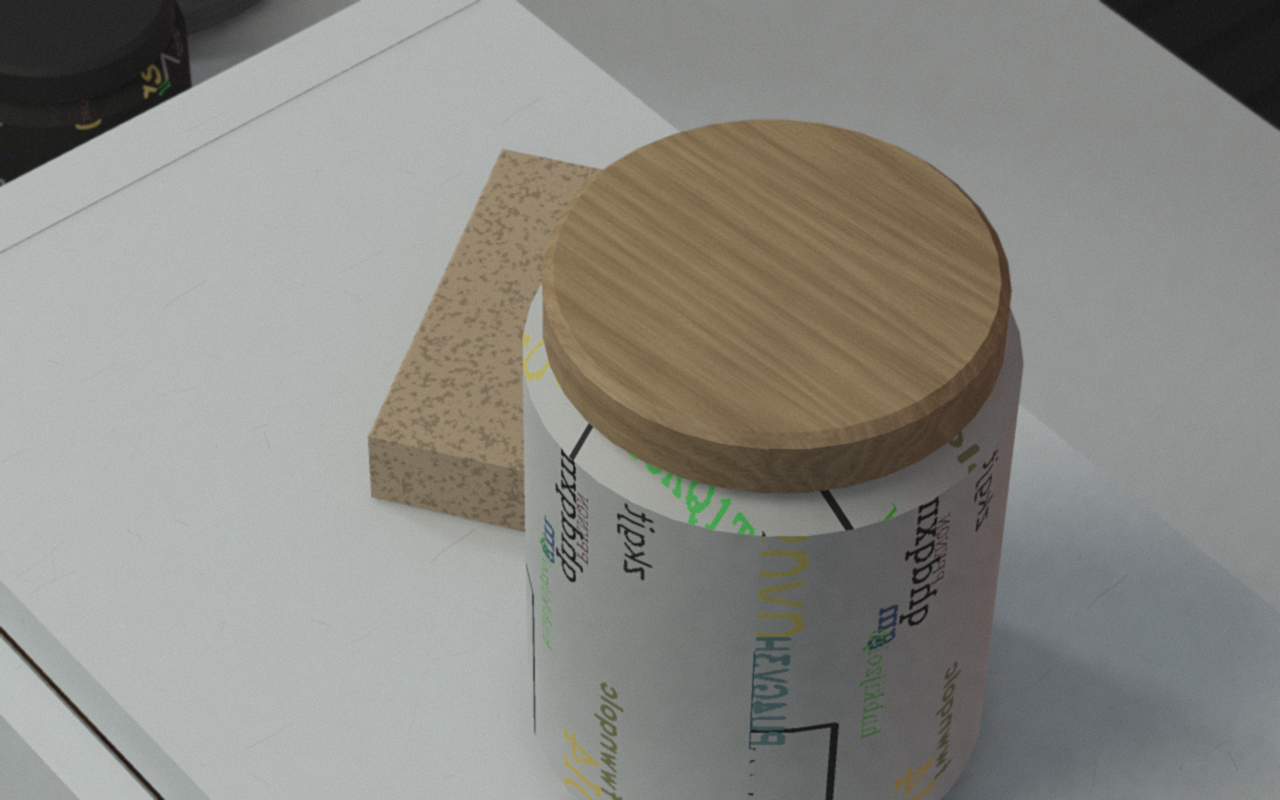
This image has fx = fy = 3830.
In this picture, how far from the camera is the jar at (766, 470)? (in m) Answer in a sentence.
I'd estimate 0.649 meters.

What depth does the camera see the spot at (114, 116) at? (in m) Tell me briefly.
Somewhere near 1.202 meters.

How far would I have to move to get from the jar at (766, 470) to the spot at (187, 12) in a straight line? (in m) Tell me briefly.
Approximately 0.776 meters.

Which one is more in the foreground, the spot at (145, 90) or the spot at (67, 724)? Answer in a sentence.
The spot at (67, 724) is nearer.

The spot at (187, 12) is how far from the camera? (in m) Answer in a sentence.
It's 1.388 meters away.

